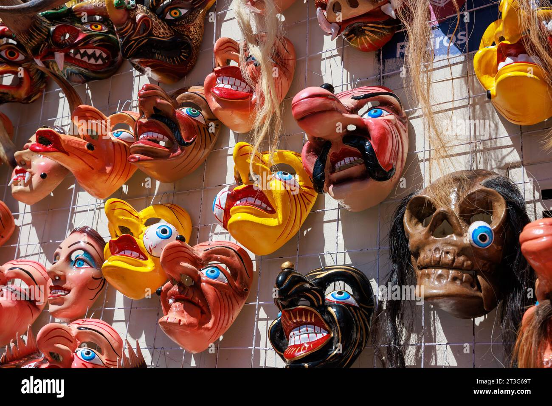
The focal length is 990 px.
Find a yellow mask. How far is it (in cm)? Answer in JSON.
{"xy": [265, 200], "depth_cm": 190.9}
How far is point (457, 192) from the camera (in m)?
1.667
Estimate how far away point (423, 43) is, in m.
1.737
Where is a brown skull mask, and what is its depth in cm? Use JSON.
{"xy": [457, 242], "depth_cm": 162.2}
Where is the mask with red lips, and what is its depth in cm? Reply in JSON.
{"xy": [353, 142], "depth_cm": 176.9}
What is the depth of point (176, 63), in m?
2.231
